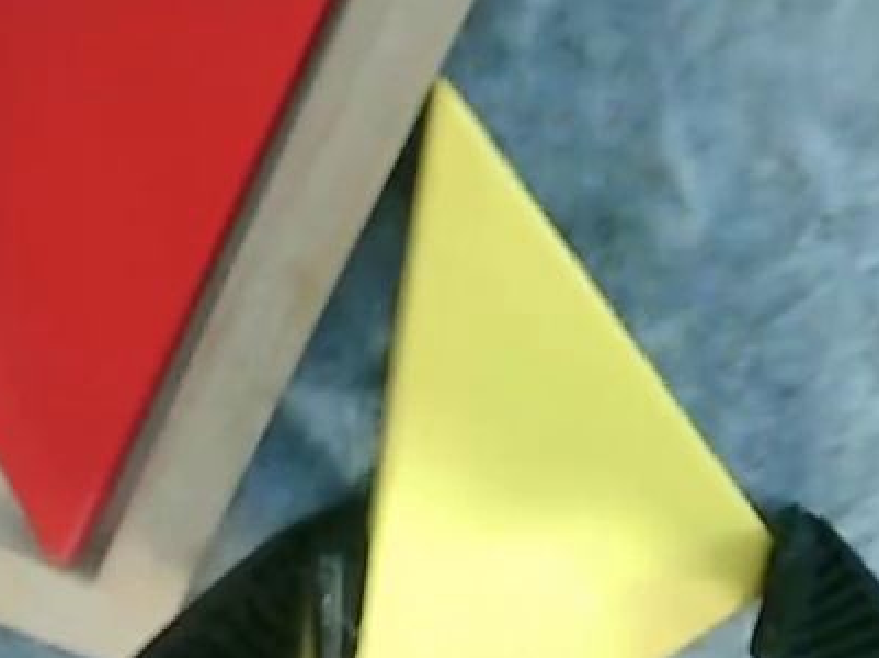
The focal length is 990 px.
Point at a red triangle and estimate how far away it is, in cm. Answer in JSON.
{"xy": [42, 29], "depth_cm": 8.7}
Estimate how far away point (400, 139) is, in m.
0.091
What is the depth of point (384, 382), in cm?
10.7
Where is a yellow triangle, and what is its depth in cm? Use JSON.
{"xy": [564, 534], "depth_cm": 10.8}
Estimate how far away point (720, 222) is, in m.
0.101
